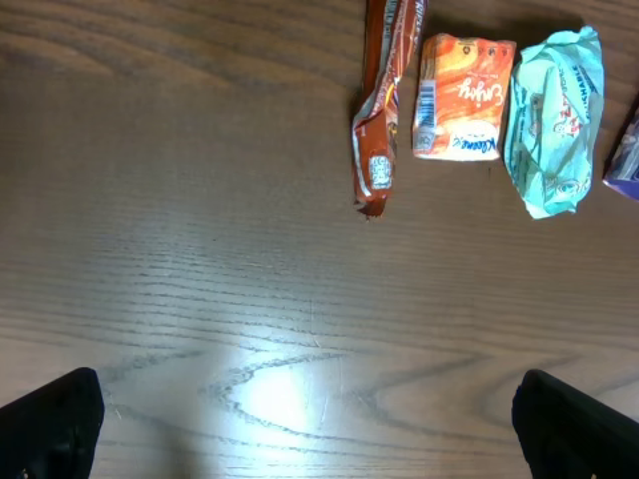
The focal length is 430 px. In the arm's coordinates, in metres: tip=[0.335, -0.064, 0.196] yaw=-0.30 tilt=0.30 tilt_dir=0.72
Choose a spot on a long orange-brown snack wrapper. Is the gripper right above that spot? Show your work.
Long orange-brown snack wrapper: pixel (397, 44)
Where the gripper would land: (256, 229)
Offset right in the picture ≈ 0.078 m
Offset up in the picture ≈ 0.113 m
Picture right, in the arm's axes = (cos(yaw), sin(yaw)) = (cos(-0.30), sin(-0.30)) = (0.955, -0.296)
Picture up, in the arm's axes = (-sin(yaw), cos(yaw)) = (0.296, 0.955)
Move = offset right * picture right + offset up * picture up = 0.078 * (0.955, -0.296) + 0.113 * (0.296, 0.955) = (0.108, 0.085) m
Goal = tip + move = (0.335, -0.064) + (0.108, 0.085) = (0.443, 0.021) m
Distance to move = sqrt(0.108^2 + 0.085^2) = 0.137 m
Lined up (within 0.02 m)? 0.137 >= 0.02, so no
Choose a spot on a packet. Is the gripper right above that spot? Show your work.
Packet: pixel (557, 81)
Where the gripper would land: (256, 229)
Offset right in the picture ≈ 0.176 m
Offset up in the picture ≈ 0.096 m
Picture right, in the arm's axes = (cos(yaw), sin(yaw)) = (cos(-0.30), sin(-0.30)) = (0.955, -0.296)
Picture up, in the arm's axes = (-sin(yaw), cos(yaw)) = (0.296, 0.955)
Move = offset right * picture right + offset up * picture up = 0.176 * (0.955, -0.296) + 0.096 * (0.296, 0.955) = (0.196, 0.040) m
Goal = tip + move = (0.335, -0.064) + (0.196, 0.040) = (0.531, -0.024) m
Distance to move = sqrt(0.196^2 + 0.040^2) = 0.200 m
Lined up (within 0.02 m)? 0.200 >= 0.02, so no
